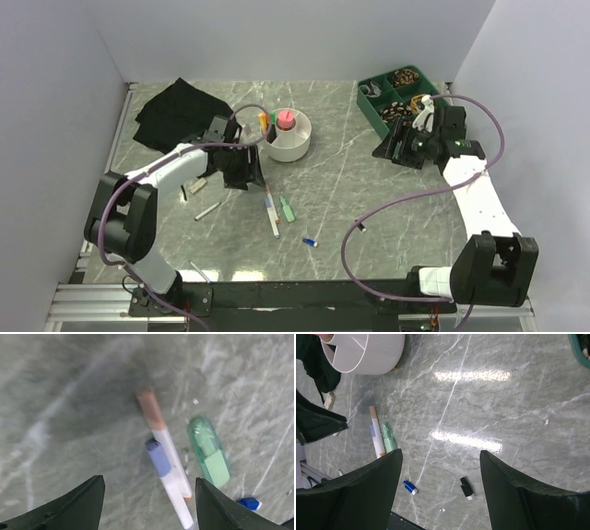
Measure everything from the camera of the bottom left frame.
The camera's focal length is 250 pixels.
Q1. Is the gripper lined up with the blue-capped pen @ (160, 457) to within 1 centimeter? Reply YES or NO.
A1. NO

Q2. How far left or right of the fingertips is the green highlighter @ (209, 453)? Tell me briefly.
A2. Approximately 5.0 centimeters to the right.

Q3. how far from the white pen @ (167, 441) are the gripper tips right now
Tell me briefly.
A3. 6.1 centimeters from the fingertips.

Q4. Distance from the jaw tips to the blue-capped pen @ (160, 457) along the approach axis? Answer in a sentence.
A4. It's 4.6 centimeters.

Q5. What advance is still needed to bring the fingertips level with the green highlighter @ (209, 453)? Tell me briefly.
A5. Roughly 6.4 centimeters ahead of the tips.

